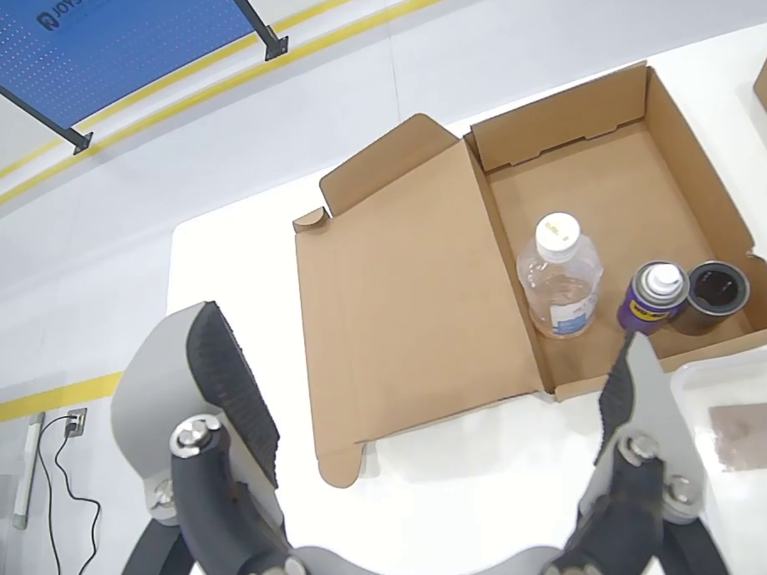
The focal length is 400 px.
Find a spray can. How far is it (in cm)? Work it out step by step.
Pixel: (658, 287)
Edges: (629, 287), (679, 310)
Span in pixels = sqrt((679 - 629)^2 + (310 - 287)^2) = 55 px
Physical span ≈ 4.4 cm
Distance = focal length * physical span / span in pixels = 400 * 4.4 / 55 = 32.0 cm
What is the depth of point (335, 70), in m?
1.90
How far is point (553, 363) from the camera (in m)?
0.43
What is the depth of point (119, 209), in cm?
204.1
